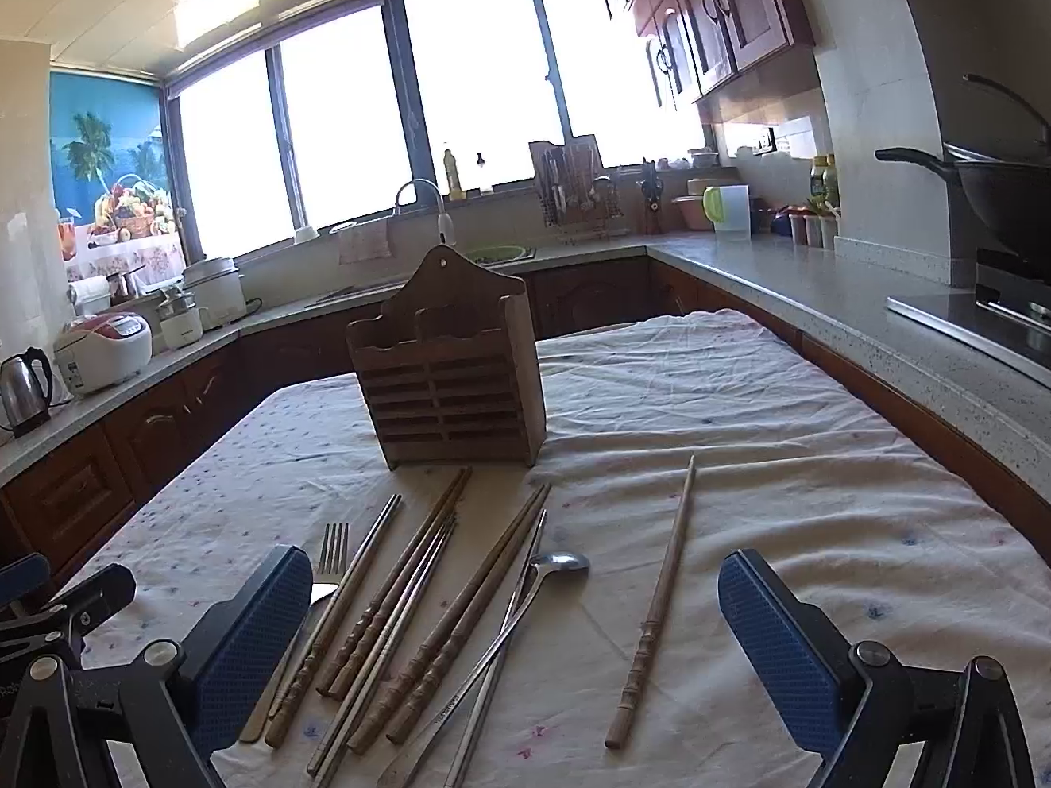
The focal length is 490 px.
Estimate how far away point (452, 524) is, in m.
0.34
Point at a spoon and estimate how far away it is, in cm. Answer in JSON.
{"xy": [403, 767], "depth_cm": 16.5}
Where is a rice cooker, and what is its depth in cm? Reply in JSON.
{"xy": [98, 352], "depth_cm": 100.9}
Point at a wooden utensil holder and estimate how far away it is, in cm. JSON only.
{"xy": [446, 359], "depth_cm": 38.2}
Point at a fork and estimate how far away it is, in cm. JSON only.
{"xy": [332, 563], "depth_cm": 31.6}
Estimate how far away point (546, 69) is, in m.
1.80
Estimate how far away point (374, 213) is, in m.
2.07
